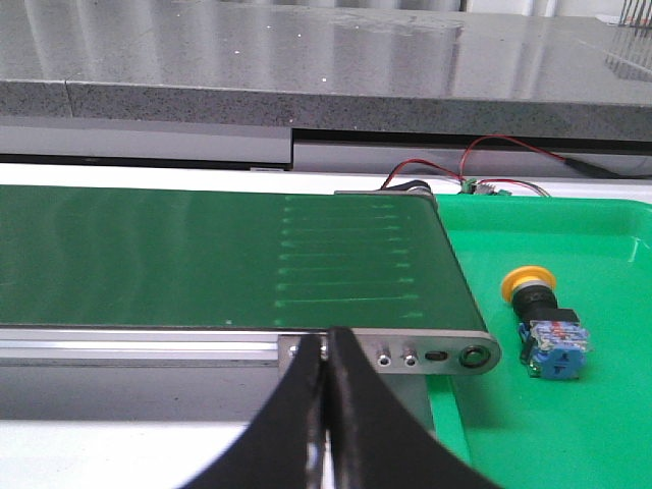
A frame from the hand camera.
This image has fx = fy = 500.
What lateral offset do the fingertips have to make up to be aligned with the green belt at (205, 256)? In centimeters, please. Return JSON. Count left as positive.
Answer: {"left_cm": 7.7}
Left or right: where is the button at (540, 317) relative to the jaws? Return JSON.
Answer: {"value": "right"}
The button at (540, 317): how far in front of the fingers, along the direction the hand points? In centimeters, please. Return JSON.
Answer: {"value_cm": 19.5}
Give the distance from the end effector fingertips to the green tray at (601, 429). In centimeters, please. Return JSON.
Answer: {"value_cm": 25.0}
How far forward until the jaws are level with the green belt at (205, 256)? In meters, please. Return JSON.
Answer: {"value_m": 0.188}
